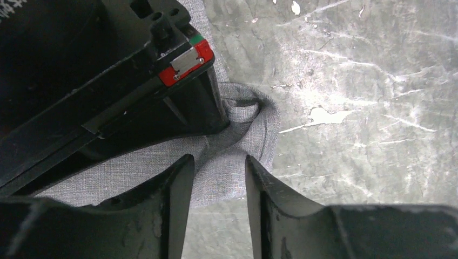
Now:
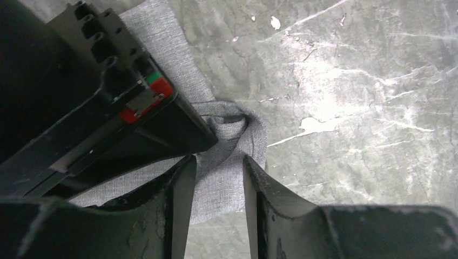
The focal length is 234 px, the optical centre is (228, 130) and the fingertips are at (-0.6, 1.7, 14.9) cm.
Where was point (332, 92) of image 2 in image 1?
[344, 84]
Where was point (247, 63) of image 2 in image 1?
[263, 46]
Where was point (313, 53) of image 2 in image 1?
[329, 43]
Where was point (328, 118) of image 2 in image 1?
[337, 109]
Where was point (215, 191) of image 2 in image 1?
[222, 174]
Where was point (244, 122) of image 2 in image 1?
[257, 107]
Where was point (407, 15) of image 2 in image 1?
[423, 14]
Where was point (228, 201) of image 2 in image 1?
[233, 186]
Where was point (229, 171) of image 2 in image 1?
[238, 155]
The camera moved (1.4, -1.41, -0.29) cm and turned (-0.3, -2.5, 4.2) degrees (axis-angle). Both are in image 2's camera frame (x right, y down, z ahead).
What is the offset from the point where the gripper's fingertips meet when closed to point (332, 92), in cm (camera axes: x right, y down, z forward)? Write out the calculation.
Same point in image 1: (344, 84)
Lens distortion: small
Corrected for the turn = (344, 84) rotated by (0.3, 2.5, -4.2) degrees = (353, 73)
Parallax in x = 353 - 332 = 21 px
Pixels from centre = 353 - 228 = 125 px
Depth = (focal length * move right - pixels from centre * move ahead) / parallax = (234 * 1.4 - 125 * (-0.29)) / 21 = (327.6 - (-36.25)) / 21 = 363.85 / 21 = 17.3 cm
Right of the camera = (x - centre x) * depth / focal length = (332 - 228) * 17.3 / 234 = 7.7 cm
Down from the camera = (y - centre y) * depth / focal length = (92 - 130) * 17.3 / 234 = -2.8 cm
From the fingertips = (right, down, depth) - fingertips = (7.7, -2.8, 17.3) - (-0.6, 1.7, 14.9) = (8.3, -4.5, 2.4) cm
Between the fingers? no
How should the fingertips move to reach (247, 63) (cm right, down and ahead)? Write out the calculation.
Same point in image 1: (263, 46)
Lens distortion: small
Corrected for the turn = (263, 46) rotated by (0.3, 2.5, -4.2) degrees = (267, 41)
Parallax in y = 41 - 63 = -22 px
Pixels from centre = 41 - 130 = -89 px
Depth = (focal length * move down - pixels from centre * move ahead) / parallax = (234 * (-1.41) - (-89) * (-0.29)) / (-22) = (-329.94 - 25.81) / (-22) = -355.75 / (-22) = 16.2 cm
Right of the camera = (x - centre x) * depth / focal length = (247 - 228) * 16.2 / 234 = 1.3 cm
Down from the camera = (y - centre y) * depth / focal length = (63 - 130) * 16.2 / 234 = -4.6 cm
From the fingertips = (right, down, depth) - fingertips = (1.3, -4.6, 16.2) - (-0.6, 1.7, 14.9) = (1.9, -6.3, 1.3) cm
Between the fingers? no
